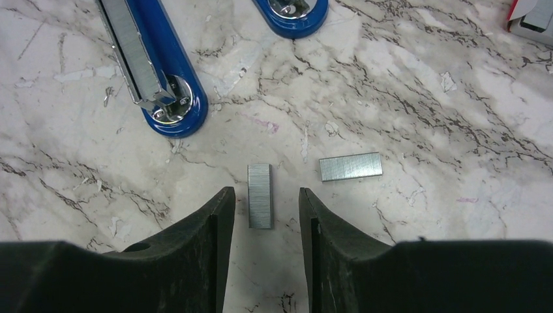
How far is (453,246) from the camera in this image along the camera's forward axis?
3.4 cm

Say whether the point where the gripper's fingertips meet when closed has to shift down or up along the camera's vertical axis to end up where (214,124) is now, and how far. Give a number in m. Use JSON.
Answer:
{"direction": "up", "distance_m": 0.039}

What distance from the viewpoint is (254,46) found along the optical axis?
16.6cm

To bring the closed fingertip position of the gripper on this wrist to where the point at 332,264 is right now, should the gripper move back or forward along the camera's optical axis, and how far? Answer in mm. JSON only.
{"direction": "back", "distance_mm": 87}

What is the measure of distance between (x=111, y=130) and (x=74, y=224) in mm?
61

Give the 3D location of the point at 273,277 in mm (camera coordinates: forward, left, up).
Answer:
(159, 3, -67)

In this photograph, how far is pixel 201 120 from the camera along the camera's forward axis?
0.537 ft

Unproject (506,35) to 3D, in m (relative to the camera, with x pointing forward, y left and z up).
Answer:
(0.155, -0.126, 0.068)

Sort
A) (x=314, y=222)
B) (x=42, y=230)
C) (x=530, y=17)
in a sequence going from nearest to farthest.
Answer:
(x=314, y=222)
(x=530, y=17)
(x=42, y=230)

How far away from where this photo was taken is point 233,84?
0.17m

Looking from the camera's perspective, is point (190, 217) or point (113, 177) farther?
point (113, 177)

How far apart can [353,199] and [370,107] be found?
0.171 ft

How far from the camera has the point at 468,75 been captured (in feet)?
0.51

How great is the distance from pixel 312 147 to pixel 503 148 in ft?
0.34

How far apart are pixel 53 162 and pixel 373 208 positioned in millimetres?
195

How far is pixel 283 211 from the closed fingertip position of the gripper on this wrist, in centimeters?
1.8

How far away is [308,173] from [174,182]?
0.08m

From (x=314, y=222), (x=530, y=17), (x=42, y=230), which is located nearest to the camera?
(x=314, y=222)

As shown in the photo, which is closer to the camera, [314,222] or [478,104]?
[314,222]

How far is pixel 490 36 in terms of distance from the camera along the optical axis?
0.15 metres

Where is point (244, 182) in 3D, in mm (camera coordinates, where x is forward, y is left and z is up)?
(163, 19, -14)

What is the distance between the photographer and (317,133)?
0.527 feet

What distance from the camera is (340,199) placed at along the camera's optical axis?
0.517ft

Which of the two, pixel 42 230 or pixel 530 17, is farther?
pixel 42 230

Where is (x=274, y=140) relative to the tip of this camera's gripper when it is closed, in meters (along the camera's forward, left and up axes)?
(0.013, -0.003, 0.029)

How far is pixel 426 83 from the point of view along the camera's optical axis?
157 millimetres
